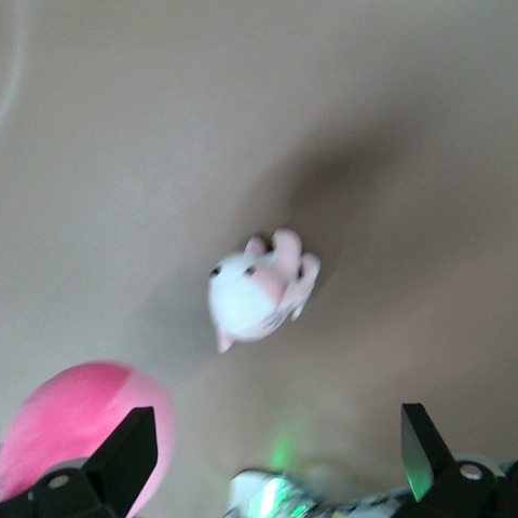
(1) i wonder if the pink toy @ (257, 286) is wider than 7 cm
Solution: yes
(2) The pink toy @ (257, 286) is how far from the camera? Answer in cm. Reply in plain English.
Solution: Relative to the camera, the pink toy @ (257, 286) sits at a depth of 51.5 cm.
